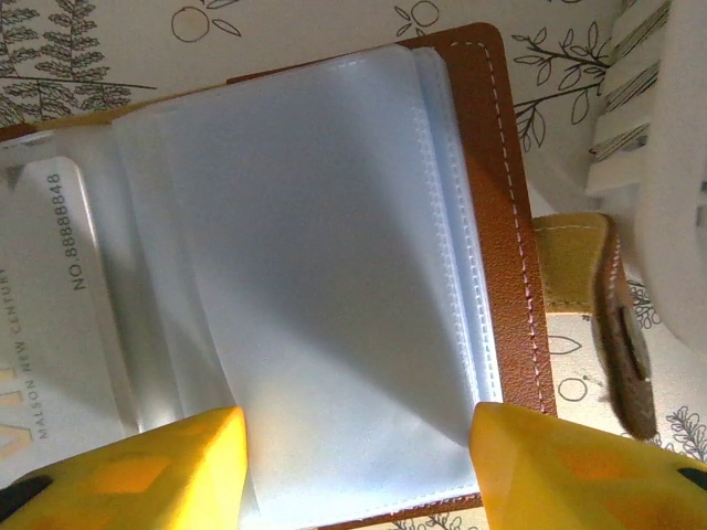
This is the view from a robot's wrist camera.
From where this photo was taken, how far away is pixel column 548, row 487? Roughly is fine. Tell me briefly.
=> Roughly 0.06 m from the viewpoint.
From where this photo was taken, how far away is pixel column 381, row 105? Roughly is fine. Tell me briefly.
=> Roughly 0.08 m from the viewpoint.
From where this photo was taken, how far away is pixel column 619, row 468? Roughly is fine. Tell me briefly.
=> Roughly 0.07 m from the viewpoint.
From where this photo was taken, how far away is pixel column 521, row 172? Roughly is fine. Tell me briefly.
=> Roughly 0.09 m from the viewpoint.
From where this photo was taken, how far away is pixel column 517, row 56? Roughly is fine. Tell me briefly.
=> Roughly 0.09 m from the viewpoint.
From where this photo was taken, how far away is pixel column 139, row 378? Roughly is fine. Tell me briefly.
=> Roughly 0.09 m from the viewpoint.
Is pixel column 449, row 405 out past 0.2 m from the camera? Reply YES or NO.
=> NO
